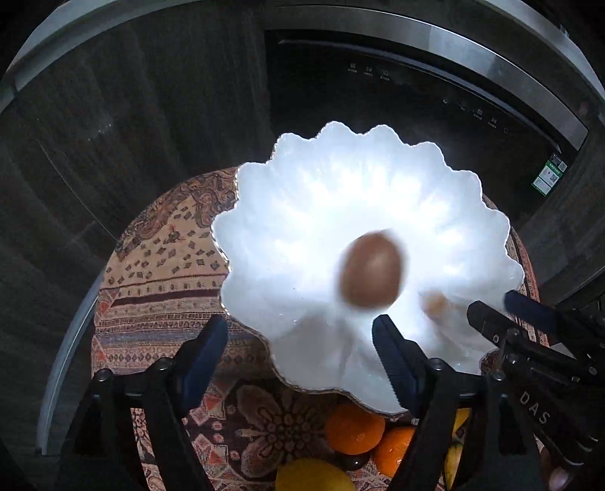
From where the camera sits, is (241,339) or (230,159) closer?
(241,339)

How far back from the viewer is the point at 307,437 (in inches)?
5.95

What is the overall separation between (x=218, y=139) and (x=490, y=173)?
527 millimetres

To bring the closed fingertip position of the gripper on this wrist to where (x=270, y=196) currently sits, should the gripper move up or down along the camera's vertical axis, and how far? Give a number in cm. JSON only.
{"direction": "up", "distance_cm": 9.2}

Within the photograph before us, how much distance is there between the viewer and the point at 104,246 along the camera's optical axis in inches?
10.71

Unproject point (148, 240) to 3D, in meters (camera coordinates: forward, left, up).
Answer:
(0.246, 0.188, 0.021)

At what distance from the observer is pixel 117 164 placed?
0.776 feet

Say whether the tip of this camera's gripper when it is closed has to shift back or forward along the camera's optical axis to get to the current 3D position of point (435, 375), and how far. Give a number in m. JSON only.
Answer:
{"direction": "back", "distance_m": 0.066}

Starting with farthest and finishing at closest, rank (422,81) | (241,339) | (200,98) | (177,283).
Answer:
(200,98) > (422,81) > (177,283) > (241,339)

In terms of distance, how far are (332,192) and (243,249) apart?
12.3cm

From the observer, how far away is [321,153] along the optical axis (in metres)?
0.238

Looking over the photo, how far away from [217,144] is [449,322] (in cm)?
48.1

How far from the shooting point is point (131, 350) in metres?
0.180

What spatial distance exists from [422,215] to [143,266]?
1.085 feet

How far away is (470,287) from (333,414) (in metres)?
0.178

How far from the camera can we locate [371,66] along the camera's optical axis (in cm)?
26.5

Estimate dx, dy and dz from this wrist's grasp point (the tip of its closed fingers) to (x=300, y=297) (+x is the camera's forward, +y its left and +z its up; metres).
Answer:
(0.074, -0.001, -0.001)

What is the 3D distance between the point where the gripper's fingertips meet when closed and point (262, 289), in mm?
60

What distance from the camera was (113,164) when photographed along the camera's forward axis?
23.1cm

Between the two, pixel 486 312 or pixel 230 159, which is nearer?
pixel 486 312

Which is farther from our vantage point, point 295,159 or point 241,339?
point 295,159

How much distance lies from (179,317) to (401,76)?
44.2cm

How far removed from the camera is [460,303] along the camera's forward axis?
18.7 centimetres

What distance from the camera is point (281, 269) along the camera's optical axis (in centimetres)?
20.7

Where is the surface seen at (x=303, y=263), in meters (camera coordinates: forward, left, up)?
(0.212, -0.003, -0.006)

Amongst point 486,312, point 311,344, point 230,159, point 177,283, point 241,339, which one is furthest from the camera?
point 230,159

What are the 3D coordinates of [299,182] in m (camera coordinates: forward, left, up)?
(0.235, 0.001, 0.077)
